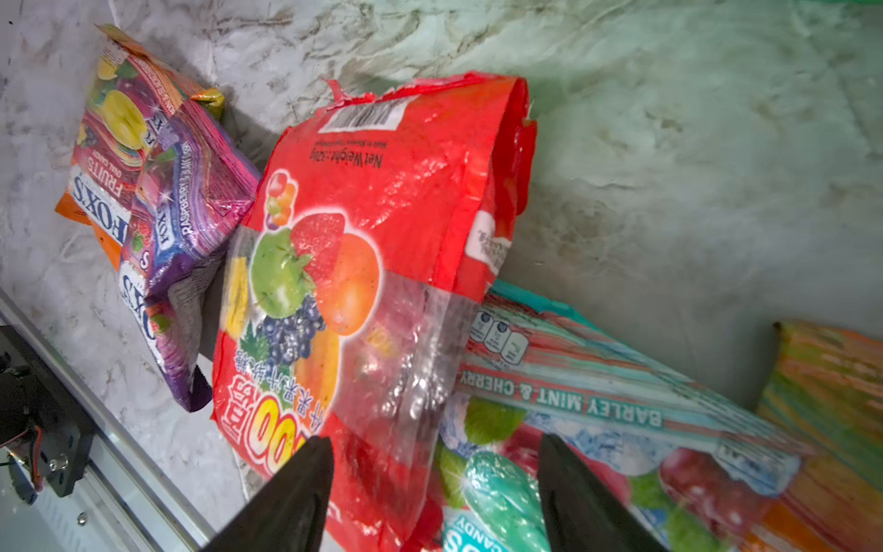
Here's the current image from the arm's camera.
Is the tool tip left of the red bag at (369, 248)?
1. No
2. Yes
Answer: 1
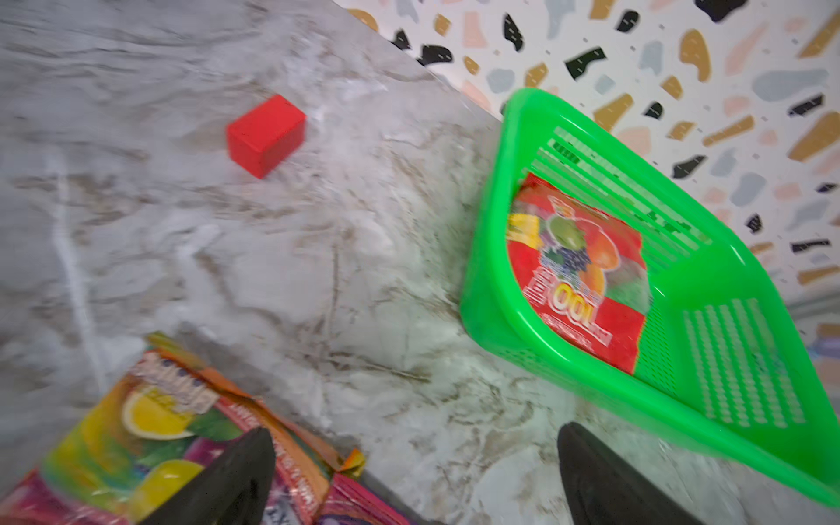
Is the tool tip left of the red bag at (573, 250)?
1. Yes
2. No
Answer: 1
